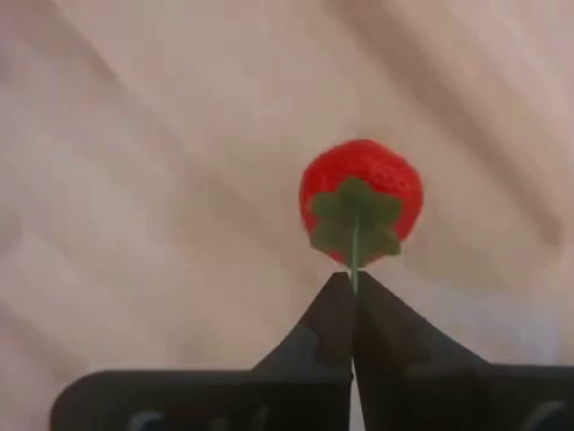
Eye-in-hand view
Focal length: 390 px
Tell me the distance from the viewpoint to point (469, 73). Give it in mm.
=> Around 227 millimeters.
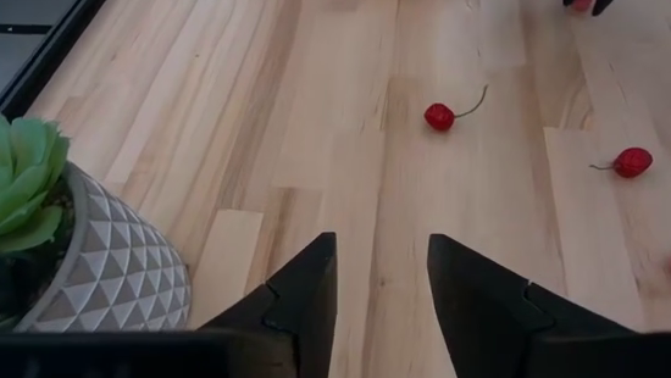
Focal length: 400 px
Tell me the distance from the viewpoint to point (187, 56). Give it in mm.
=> Around 451 millimeters.
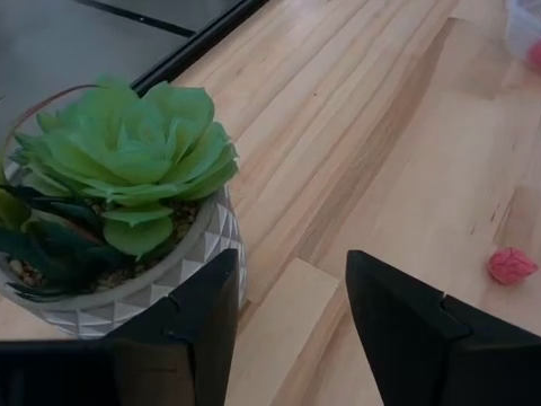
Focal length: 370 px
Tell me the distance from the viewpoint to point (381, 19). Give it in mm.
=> Around 506 millimeters.
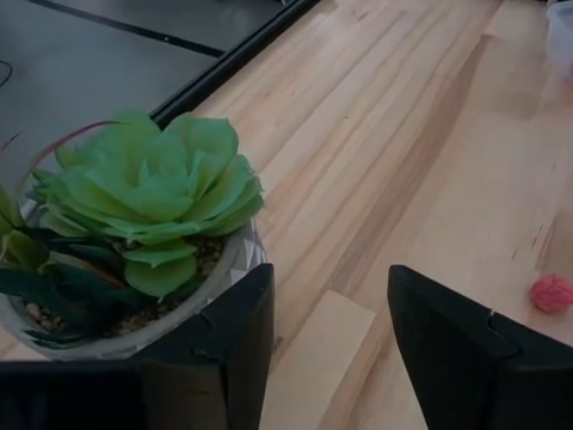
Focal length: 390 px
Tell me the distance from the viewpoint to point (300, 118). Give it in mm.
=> Around 432 millimeters.
